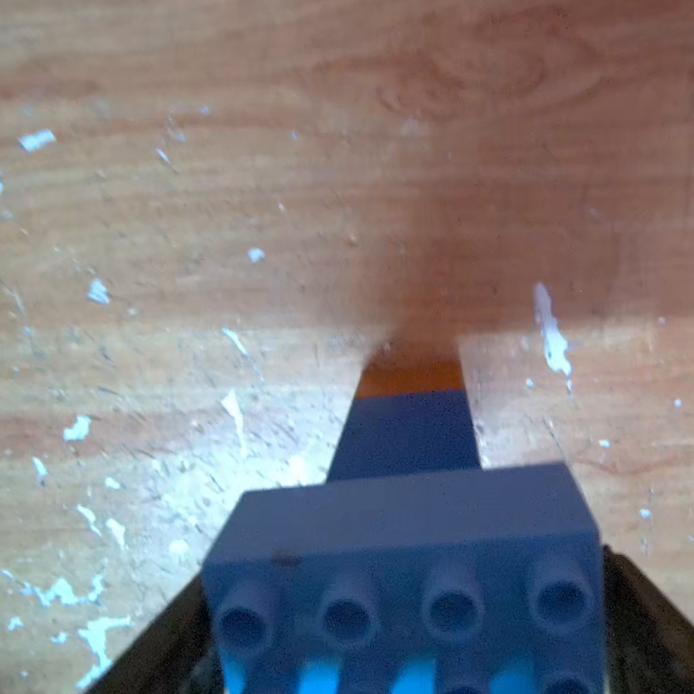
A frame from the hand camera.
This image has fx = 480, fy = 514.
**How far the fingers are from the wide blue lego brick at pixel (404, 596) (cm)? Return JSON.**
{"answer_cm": 2.1}

